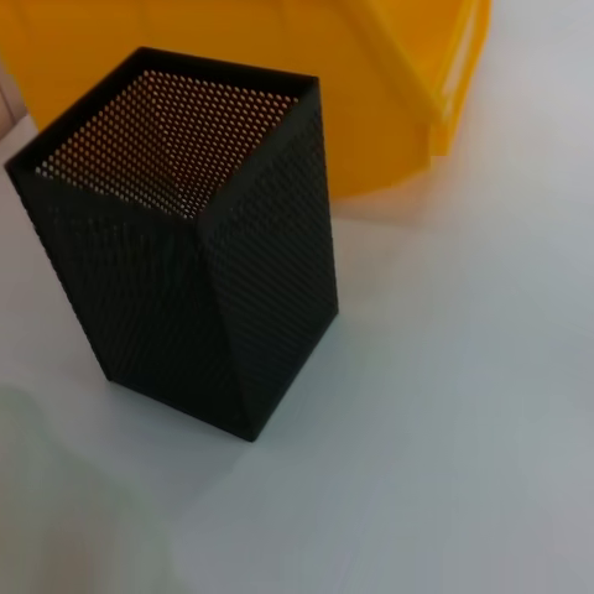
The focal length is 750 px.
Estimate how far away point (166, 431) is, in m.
0.281
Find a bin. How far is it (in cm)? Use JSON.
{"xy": [175, 192], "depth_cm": 29.8}
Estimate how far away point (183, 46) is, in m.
0.313
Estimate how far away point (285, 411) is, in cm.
27.8
